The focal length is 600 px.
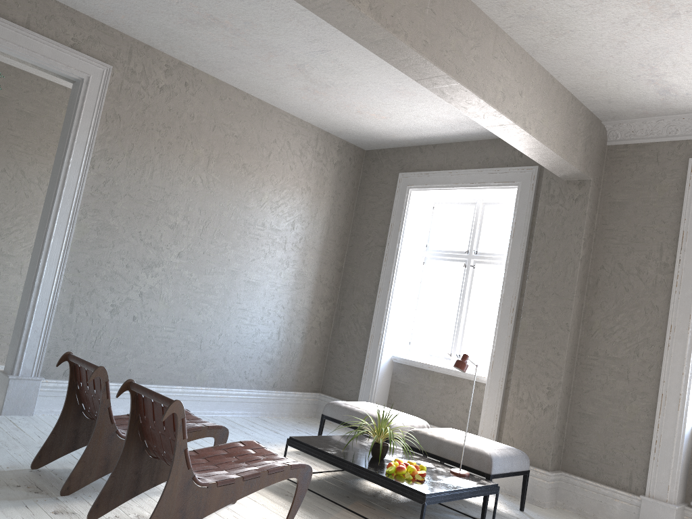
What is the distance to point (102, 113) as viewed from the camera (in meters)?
5.11

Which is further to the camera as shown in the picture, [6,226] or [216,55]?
[6,226]

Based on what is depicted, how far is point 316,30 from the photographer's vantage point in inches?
177

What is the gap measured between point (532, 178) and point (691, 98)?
1.58 meters

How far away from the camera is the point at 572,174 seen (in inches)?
201

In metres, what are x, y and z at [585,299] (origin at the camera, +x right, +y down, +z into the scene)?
(1.85, 0.35, 5.18)

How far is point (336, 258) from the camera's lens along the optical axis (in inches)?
283

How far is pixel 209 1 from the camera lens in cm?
436

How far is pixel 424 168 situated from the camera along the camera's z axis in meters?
6.73

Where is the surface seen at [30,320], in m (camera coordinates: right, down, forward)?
(-2.73, 0.49, 4.78)

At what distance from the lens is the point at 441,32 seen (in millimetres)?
3535

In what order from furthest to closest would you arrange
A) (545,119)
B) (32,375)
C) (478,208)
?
(478,208) → (32,375) → (545,119)

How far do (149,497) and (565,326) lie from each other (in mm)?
3417

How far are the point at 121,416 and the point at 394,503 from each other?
6.43 feet

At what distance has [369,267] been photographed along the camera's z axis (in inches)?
276

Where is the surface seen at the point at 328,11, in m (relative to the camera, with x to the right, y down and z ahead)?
(-0.22, -1.29, 3.12)

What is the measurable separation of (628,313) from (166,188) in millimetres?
4221

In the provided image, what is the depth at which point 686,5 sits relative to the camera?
338 cm

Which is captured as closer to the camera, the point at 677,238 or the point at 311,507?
the point at 311,507

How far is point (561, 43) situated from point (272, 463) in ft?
10.7

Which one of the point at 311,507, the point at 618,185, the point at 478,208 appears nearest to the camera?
the point at 311,507

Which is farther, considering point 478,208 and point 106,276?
point 478,208

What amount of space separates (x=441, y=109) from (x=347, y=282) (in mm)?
2484
